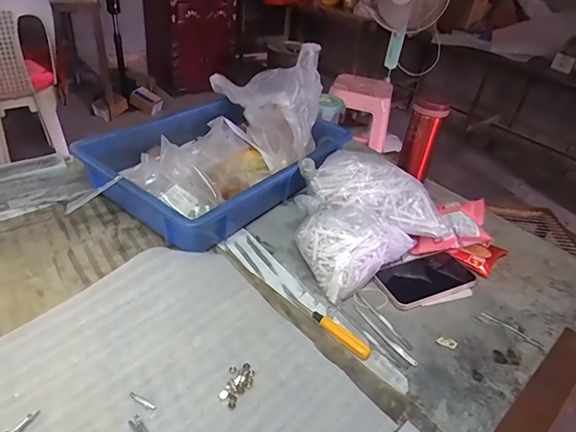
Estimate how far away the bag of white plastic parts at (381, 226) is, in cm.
62.1
